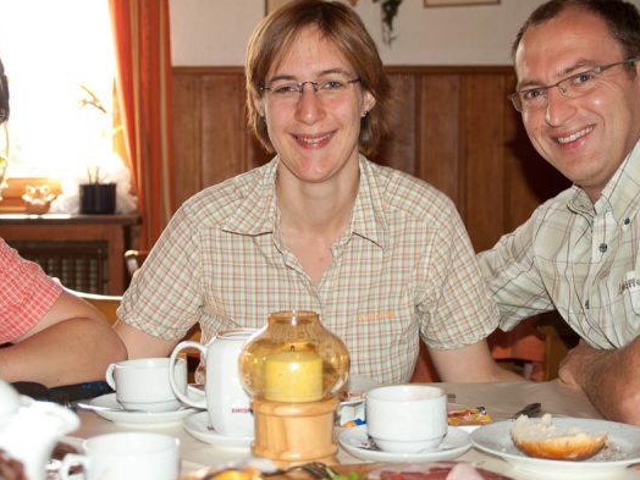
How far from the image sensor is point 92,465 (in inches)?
41.9

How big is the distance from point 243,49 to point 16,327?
3.85 metres

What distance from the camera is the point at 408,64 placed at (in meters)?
5.75

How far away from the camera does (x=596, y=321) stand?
212cm

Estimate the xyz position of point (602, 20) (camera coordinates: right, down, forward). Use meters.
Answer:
(0.58, -0.46, 2.19)

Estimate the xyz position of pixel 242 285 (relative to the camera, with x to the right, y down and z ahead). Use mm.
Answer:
(-169, 98, 2311)

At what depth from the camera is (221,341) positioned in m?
1.51

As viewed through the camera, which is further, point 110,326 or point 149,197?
point 149,197

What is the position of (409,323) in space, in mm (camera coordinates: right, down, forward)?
(192, 177, 2285)

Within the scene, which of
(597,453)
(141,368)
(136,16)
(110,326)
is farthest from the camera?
(136,16)

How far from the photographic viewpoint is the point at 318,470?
1.16 meters

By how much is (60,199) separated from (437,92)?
2.11m

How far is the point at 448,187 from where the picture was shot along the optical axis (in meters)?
5.85

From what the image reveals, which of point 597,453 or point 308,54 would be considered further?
point 308,54

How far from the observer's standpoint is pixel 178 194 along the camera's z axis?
5.81m

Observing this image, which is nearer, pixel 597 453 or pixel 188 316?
pixel 597 453

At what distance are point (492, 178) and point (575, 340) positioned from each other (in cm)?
327

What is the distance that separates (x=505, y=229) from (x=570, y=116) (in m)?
3.72

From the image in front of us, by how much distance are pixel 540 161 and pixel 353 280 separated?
382 cm

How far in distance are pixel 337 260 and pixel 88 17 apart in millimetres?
3906

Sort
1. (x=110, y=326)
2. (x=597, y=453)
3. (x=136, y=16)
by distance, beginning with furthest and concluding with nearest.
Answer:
1. (x=136, y=16)
2. (x=110, y=326)
3. (x=597, y=453)

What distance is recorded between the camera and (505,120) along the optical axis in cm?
579

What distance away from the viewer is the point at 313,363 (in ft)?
4.40
